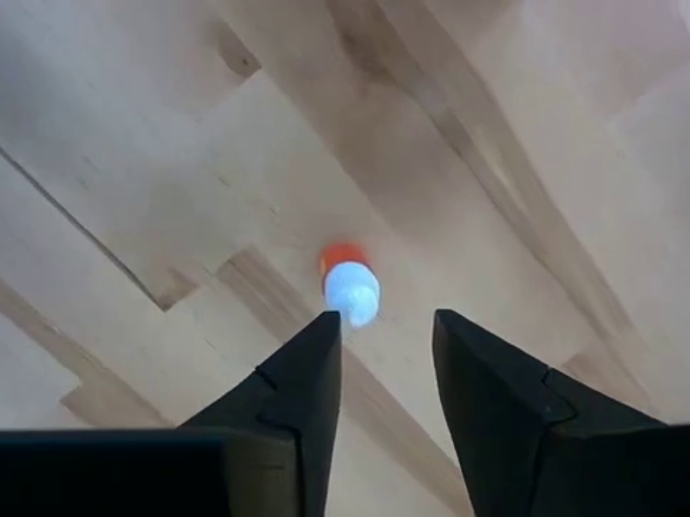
[request] Does the camera see the small orange white-capped bottle at (348, 287) from a shorter distance than the surface at (569, 236)? True or false?
[reply] True
[request] Does the camera see the surface at (256, 382) from a shorter distance than the surface at (0, 224)? True or false?
[reply] True
[request] Now find how far the surface at (0, 224) is from the small orange white-capped bottle at (348, 287). [cm]
[reply] 12.6
[request] Compute the depth of the surface at (443, 217) in camera coordinates. [cm]
[reply] 18.2
[request] Work out how far the surface at (79, 397) is from the camera's viewpoint. [cm]
[reply] 18.7
[request] Depth reading at the surface at (91, 157) (cm)?
[reply] 16.3
[request] Tell me how far into the scene the surface at (406, 240) sits, measured from the camera. [cm]
[reply] 18.3
